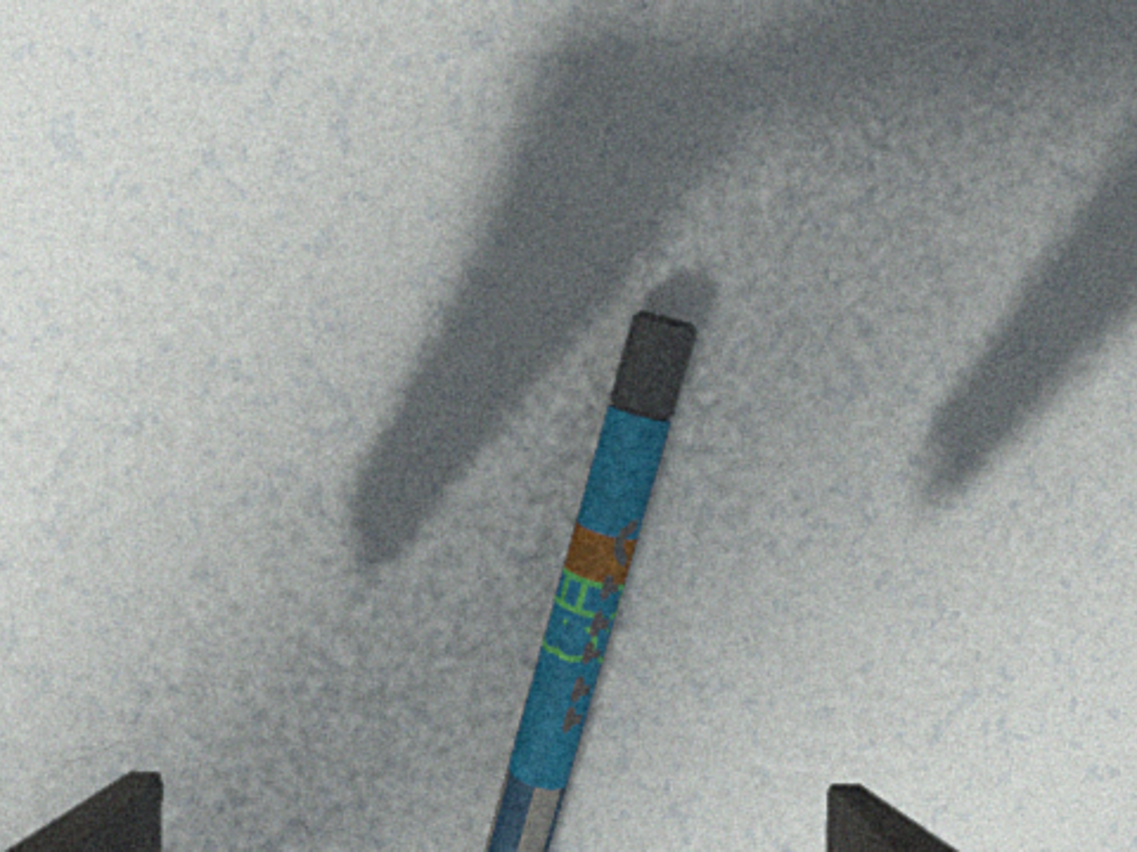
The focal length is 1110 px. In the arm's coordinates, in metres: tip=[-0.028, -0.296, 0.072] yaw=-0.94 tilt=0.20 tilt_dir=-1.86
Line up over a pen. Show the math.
Pen: at (593, 581)
Spot straight below the gripper: (462, 684)
Offset right in the image ≈ 0.018 m
Offset up in the image ≈ 0.020 m
Image right, in the arm's axes = (cos(yaw), sin(yaw)) = (cos(-0.94), sin(-0.94)) = (0.590, -0.808)
Image up, in the arm's axes = (-sin(yaw), cos(yaw)) = (0.808, 0.590)
Move = offset right · image right + offset up · image up = 0.018 · (0.590, -0.808) + 0.020 · (0.808, 0.590) = (0.027, -0.003) m
Goal = tip + move = (-0.028, -0.296) + (0.027, -0.003) = (-0.001, -0.299) m
Distance to move = √(0.027² + (-0.003)²) = 0.027 m
Lined up before the move (within 0.02 m)? 0.027 ≥ 0.02, so no
